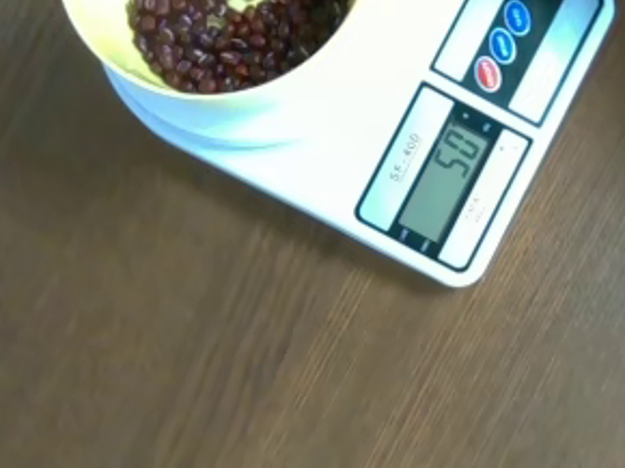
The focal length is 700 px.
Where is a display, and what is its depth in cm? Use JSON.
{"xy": [445, 175], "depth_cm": 30.6}
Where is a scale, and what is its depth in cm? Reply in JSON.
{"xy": [436, 100], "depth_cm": 30.7}
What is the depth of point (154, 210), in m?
0.334
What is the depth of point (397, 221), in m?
0.305
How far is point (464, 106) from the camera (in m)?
0.307
